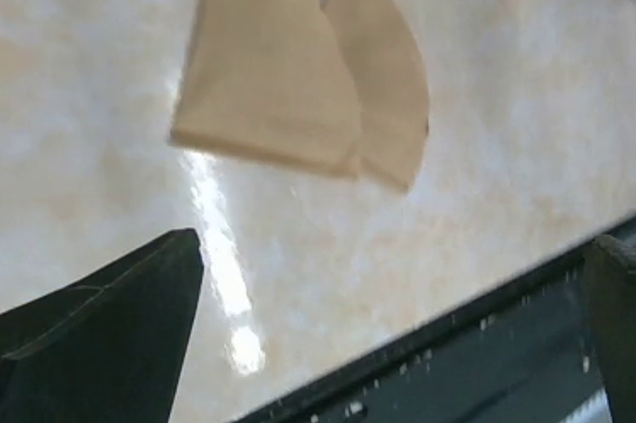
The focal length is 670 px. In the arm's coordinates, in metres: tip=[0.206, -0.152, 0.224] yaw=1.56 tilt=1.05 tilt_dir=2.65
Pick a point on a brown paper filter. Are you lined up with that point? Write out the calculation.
Brown paper filter: pixel (269, 89)
Spot straight below the gripper: (109, 208)
Gap right in the image ~ 0.083 m
Gap up in the image ~ 0.064 m
Image right, in the arm's axes = (cos(yaw), sin(yaw)) = (cos(1.56), sin(1.56)) = (0.011, 1.000)
Image up, in the arm's axes = (-sin(yaw), cos(yaw)) = (-1.000, 0.011)
Move = gap right * image right + gap up * image up = 0.083 * (0.011, 1.000) + 0.064 * (-1.000, 0.011) = (-0.063, 0.084) m
Target = tip + move = (0.206, -0.152) + (-0.063, 0.084) = (0.143, -0.068) m
Length of the move = sqrt((-0.063)**2 + 0.084**2) = 0.105 m
Lined up (within 0.02 m)? 0.105 >= 0.02, so no
